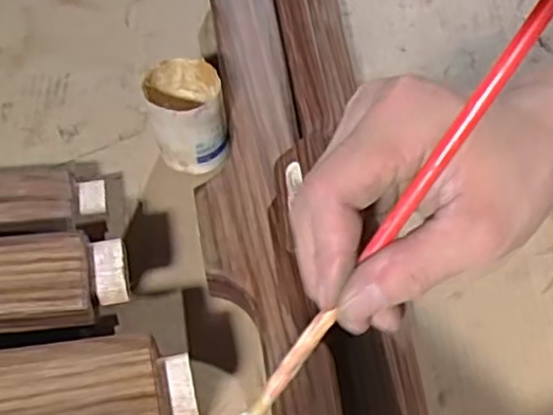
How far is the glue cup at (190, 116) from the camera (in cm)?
57.8
